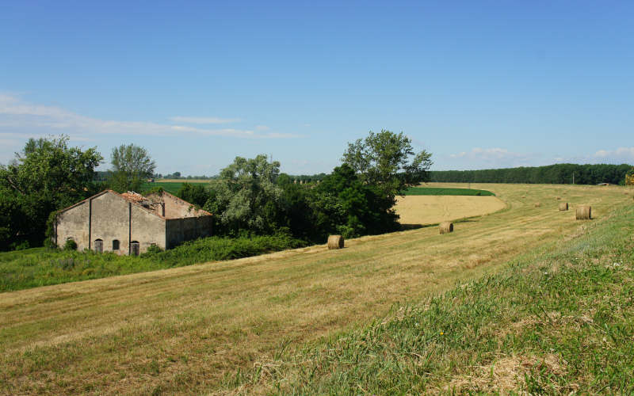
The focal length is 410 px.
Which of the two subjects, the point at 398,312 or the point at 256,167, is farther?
the point at 256,167

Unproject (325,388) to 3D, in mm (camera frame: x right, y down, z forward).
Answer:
(103, 2363, 5043)

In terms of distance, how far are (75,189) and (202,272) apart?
39825 millimetres

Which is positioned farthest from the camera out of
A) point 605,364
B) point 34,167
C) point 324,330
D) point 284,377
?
point 34,167

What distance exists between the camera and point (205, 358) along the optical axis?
28.0ft

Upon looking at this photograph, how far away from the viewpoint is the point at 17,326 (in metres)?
13.4

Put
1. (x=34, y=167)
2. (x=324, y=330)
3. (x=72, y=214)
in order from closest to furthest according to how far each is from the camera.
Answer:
(x=324, y=330)
(x=72, y=214)
(x=34, y=167)

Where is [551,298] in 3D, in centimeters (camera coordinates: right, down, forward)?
(426, 184, 740)

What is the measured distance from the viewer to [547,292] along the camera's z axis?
7.88 meters

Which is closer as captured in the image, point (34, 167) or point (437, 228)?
point (437, 228)

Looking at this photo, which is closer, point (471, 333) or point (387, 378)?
point (387, 378)

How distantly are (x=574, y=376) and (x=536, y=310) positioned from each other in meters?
2.44

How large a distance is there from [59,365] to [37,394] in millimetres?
1452

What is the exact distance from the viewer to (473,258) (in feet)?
62.9

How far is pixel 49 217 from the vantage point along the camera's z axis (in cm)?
4156

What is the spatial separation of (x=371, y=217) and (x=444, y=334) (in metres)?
41.3

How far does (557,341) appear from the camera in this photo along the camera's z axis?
17.7ft

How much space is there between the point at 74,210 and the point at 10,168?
25.0 m

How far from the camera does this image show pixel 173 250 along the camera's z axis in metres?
32.8

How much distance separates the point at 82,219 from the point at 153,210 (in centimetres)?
623

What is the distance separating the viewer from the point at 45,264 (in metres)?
29.7

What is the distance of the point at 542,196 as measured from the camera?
250 ft

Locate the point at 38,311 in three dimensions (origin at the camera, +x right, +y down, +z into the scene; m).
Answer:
(-10.76, 4.39, 15.71)
